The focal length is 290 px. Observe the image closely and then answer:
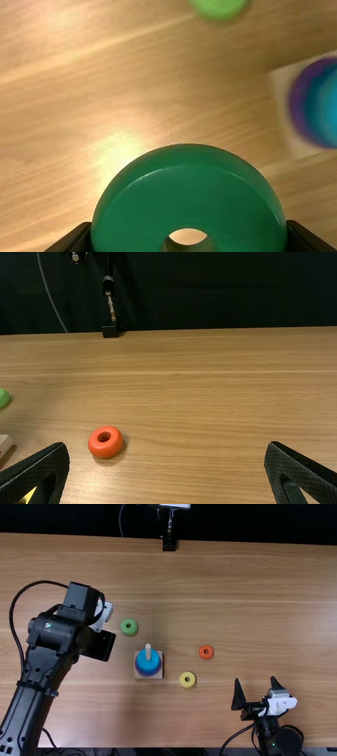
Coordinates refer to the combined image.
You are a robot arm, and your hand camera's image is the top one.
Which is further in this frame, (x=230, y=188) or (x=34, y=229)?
(x=34, y=229)

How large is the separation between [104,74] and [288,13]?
17.7 centimetres

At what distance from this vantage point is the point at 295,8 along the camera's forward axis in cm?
25.6

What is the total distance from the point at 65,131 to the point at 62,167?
3.7 cm

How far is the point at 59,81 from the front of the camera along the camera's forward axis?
0.275 m

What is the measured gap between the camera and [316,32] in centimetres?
25.8

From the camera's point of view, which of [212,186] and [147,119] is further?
[147,119]

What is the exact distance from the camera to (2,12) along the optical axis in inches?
10.53

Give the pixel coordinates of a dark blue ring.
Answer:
(321, 98)

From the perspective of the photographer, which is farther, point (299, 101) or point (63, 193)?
point (63, 193)

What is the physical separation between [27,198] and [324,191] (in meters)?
0.299

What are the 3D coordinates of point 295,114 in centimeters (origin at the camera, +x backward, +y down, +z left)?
(-23.4, -0.9, -10.6)

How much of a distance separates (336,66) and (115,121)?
19.2 cm

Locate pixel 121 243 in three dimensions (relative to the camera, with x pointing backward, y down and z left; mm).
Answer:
(-77, 31, 13)

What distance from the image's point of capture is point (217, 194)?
7.2 cm

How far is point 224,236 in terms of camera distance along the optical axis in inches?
2.96

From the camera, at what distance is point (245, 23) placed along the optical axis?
0.852 feet

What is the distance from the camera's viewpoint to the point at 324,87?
0.644 ft
